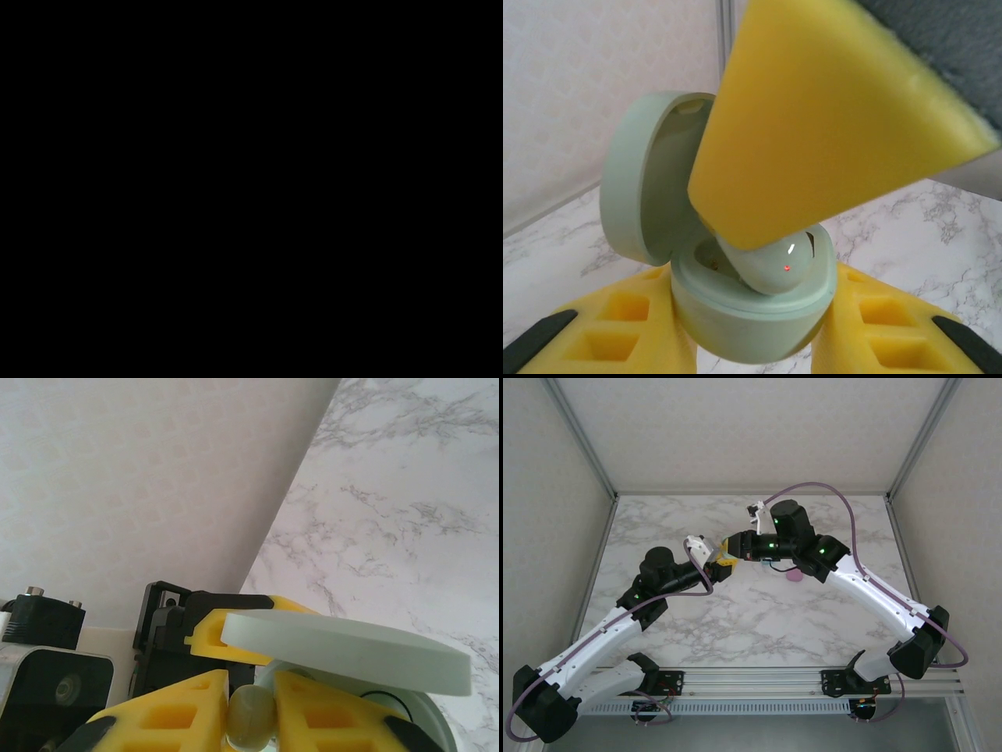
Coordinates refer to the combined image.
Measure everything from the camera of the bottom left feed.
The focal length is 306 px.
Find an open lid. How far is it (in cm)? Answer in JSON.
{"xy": [347, 650], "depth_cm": 5.5}
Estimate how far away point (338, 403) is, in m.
0.615
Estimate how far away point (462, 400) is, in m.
0.410
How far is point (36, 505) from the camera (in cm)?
49.3
